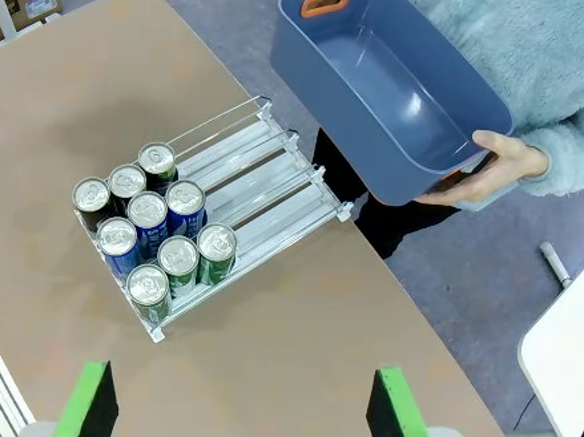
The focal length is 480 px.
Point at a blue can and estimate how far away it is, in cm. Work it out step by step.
Pixel: (116, 234)
Edge pixels: (104, 255), (138, 239)
Span in pixels = sqrt((138 - 104)^2 + (255 - 239)^2) = 38 px
Real span ≈ 4.7 cm
Depth = focal length * real span / span in pixels = 480 * 4.7 / 38 = 59.4 cm
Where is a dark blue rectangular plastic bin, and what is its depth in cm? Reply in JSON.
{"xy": [393, 92], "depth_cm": 61.5}
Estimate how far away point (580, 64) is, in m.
0.447
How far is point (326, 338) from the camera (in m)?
0.715
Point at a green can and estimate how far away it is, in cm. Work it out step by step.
Pixel: (216, 241)
Edge pixels: (200, 255), (234, 255)
Span in pixels = 234 - 200 = 34 px
Real span ≈ 4.3 cm
Depth = focal length * real span / span in pixels = 480 * 4.3 / 34 = 60.7 cm
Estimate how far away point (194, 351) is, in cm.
69.3
